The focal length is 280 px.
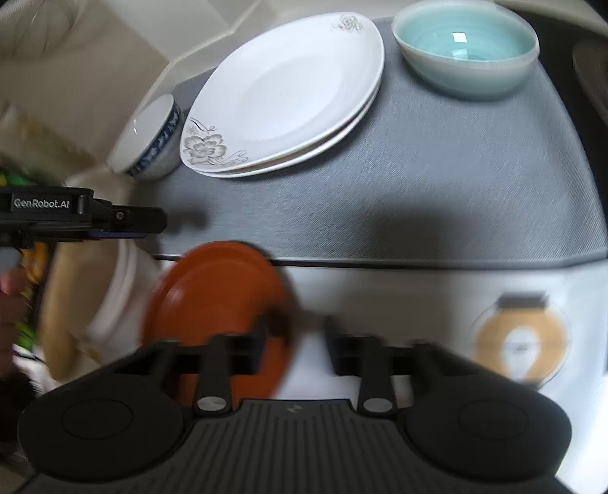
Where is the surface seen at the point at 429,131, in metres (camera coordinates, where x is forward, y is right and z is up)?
(0.176, 0.096, 0.089)

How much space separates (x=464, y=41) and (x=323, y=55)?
5.75 inches

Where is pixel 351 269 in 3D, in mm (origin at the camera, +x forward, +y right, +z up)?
(175, 33, -9)

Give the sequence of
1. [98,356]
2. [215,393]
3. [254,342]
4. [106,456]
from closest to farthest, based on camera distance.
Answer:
[106,456]
[215,393]
[254,342]
[98,356]

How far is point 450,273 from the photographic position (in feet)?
0.479

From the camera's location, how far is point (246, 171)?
205mm

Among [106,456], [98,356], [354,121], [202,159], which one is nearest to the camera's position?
[106,456]

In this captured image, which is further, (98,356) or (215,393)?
(98,356)

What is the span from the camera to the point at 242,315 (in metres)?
0.181

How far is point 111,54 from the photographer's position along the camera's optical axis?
283 mm

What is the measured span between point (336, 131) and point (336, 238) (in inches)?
2.89

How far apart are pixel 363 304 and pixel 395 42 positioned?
0.257 m

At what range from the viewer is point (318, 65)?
0.242m

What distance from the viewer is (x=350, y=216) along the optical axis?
0.186 metres

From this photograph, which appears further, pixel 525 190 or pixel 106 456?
pixel 525 190

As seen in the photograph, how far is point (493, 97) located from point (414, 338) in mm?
186

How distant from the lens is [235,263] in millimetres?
193

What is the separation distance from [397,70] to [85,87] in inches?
16.04

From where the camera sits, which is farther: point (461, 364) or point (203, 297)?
point (203, 297)

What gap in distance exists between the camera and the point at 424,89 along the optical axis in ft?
0.619

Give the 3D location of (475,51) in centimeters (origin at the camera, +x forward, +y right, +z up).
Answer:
(16.8, 16.1, 18.4)

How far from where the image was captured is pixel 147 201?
31.4 cm

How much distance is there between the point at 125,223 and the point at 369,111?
0.202 metres
